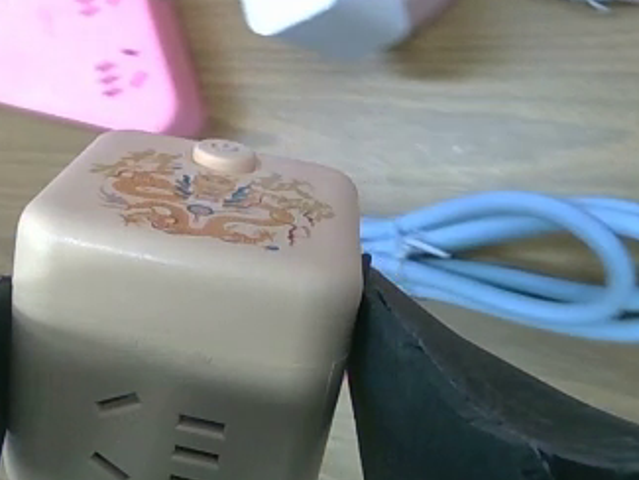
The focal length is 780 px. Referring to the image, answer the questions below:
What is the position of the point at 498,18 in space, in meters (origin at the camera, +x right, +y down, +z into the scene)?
(0.064, -0.080, 0.288)

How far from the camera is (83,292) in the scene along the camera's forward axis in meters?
0.117

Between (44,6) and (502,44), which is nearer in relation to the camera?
(502,44)

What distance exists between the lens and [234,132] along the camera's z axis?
0.344 m

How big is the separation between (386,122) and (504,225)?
0.077 metres

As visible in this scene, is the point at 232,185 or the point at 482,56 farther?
the point at 482,56

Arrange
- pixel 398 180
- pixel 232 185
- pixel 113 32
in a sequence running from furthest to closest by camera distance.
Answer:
pixel 113 32 > pixel 398 180 > pixel 232 185

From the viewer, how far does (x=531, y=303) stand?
0.857 feet

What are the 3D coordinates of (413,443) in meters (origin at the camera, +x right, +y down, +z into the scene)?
(0.012, 0.026, 0.103)

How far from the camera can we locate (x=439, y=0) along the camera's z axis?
11.26 inches

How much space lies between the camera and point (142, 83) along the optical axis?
327mm

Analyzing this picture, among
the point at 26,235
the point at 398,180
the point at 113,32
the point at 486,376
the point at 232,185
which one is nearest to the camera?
the point at 486,376

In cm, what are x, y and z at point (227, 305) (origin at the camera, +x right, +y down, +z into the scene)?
(-1.4, 1.0, 11.7)

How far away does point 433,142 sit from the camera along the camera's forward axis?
0.301m

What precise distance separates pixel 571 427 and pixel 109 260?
0.221 feet

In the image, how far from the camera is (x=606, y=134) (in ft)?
0.893

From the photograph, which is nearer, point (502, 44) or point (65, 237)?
point (65, 237)

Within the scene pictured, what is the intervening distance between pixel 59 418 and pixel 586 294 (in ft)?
0.613

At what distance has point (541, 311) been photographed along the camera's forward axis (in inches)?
10.21

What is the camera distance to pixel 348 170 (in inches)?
12.50

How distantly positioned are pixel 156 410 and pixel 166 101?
0.724 feet

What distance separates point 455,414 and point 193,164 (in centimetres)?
7.6
